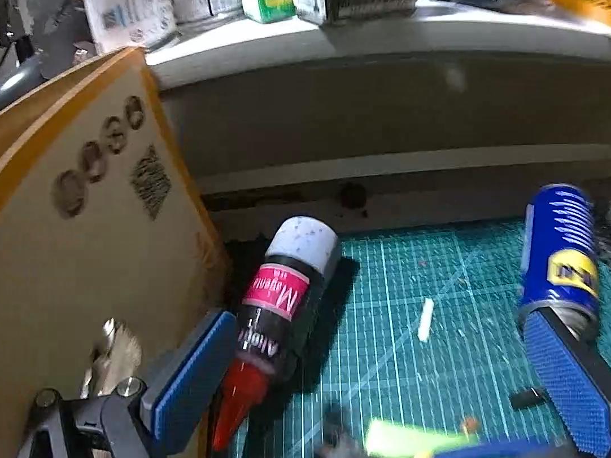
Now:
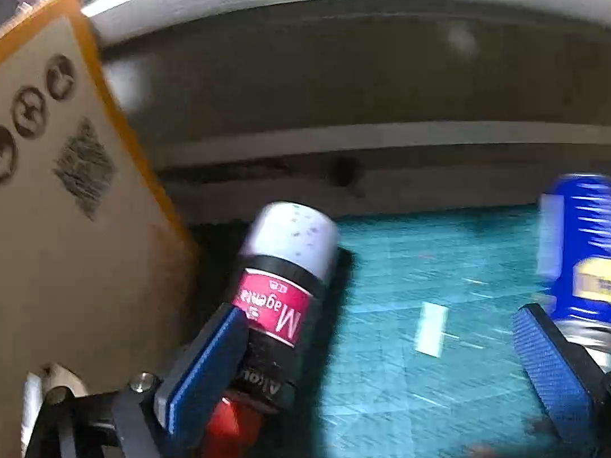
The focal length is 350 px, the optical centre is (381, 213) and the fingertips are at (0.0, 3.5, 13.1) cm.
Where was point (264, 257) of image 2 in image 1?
[277, 256]
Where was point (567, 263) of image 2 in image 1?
[539, 256]
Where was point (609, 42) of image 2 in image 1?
[571, 66]
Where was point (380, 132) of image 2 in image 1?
[380, 162]
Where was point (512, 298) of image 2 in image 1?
[499, 294]
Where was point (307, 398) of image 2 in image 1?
[311, 375]
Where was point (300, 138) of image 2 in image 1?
[315, 169]
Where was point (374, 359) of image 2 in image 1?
[372, 345]
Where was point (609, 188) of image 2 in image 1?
[581, 194]
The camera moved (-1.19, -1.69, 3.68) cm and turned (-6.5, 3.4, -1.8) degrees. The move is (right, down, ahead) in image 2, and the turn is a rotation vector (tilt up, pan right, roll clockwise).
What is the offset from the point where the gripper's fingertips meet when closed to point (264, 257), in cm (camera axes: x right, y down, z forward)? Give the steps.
Same point in image 1: (277, 256)
Lens distortion: small
With the camera's turn undone = (277, 256) rotated by (6.5, -3.4, 1.8) degrees = (254, 213)
Disparity in y = 213 - 257 = -44 px
Pixels from centre = 213 - 213 = 0 px
Depth = (focal length * move down - pixels from centre * move ahead) / disparity = (350 * (-1.69) - 0 * 3.68) / (-44) = (-591.5 - 0) / (-44) = -591.5 / (-44) = 13.4 cm
Right of the camera ~ -4.7 cm
Down from the camera ~ 1.8 cm
From the fingertips = (right, down, depth) - fingertips = (-4.7, 1.8, 13.4) - (0.0, 3.5, 13.1) = (-4.7, -1.7, 0.3) cm
Between the fingers? maybe
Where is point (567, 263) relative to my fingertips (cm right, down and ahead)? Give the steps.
Same point in image 1: (539, 256)
Lens distortion: too large to triangulate
Depth by eye ~ 13.7 cm
Right of the camera ~ 8.2 cm
Down from the camera ~ 2.2 cm
From the fingertips = (right, down, depth) - fingertips = (8.2, 2.2, 13.7) - (0.0, 3.5, 13.1) = (8.2, -1.3, 0.6) cm
Between the fingers? no
